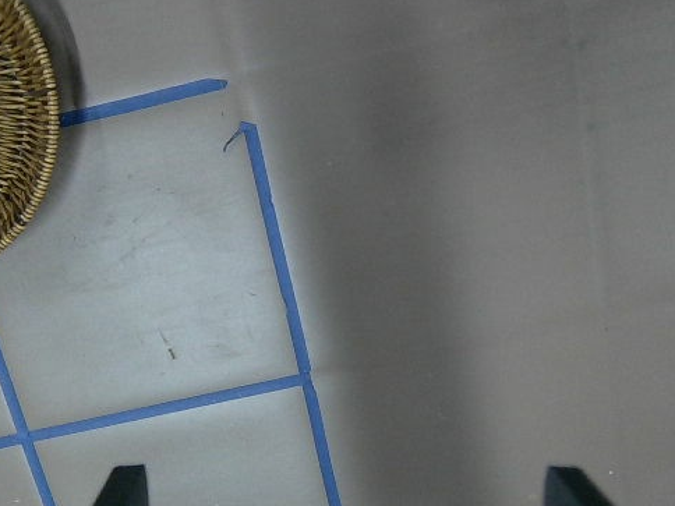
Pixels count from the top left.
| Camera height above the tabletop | 0.480 metres |
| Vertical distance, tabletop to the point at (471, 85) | 0.000 metres |
